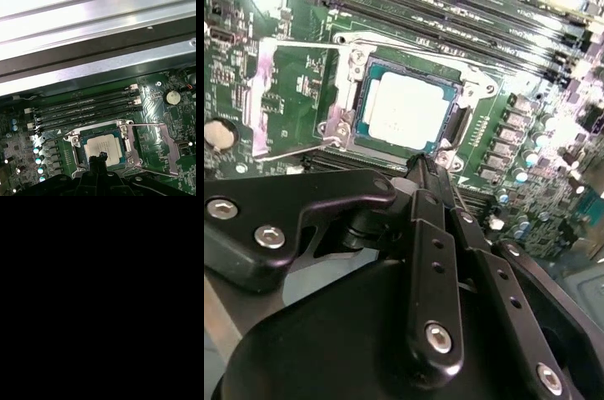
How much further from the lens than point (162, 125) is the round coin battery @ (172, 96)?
Something like 49 millimetres.

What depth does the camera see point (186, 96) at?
Roughly 246 millimetres.

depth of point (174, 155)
Point (174, 155) sits about 181 millimetres away.

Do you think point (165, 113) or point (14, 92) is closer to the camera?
Point (14, 92), it seems.

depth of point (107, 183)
Close to 101 millimetres.

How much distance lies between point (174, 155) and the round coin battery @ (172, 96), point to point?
I get 89 millimetres.

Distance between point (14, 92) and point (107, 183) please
They're about 78 millimetres apart.

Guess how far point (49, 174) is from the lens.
Looks like 231 millimetres.

